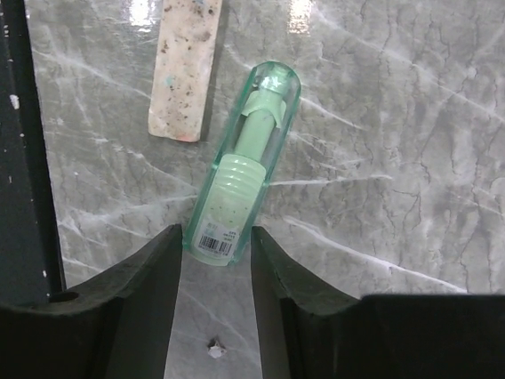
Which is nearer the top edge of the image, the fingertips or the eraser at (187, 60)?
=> The eraser at (187, 60).
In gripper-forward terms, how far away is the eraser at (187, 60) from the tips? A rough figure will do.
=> 3 cm.
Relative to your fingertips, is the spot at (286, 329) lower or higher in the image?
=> Lower.
